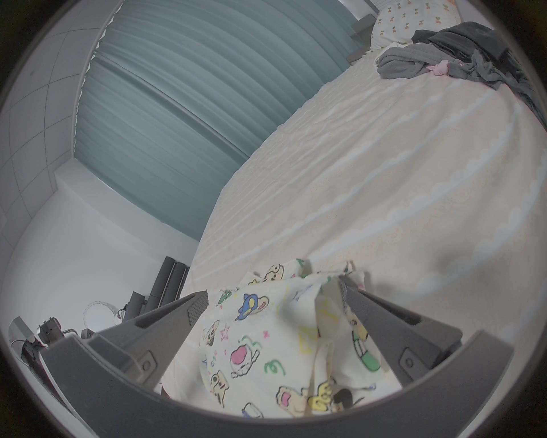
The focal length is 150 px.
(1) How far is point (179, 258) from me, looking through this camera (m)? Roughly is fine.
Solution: About 1.98m.
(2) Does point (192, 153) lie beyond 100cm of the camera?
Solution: yes
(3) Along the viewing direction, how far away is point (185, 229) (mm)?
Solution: It's roughly 2134mm from the lens.
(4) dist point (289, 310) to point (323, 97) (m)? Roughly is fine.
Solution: Just about 0.88m.
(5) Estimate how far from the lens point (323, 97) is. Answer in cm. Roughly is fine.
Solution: Roughly 59cm.
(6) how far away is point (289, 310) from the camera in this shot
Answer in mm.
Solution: Estimated at 102mm.
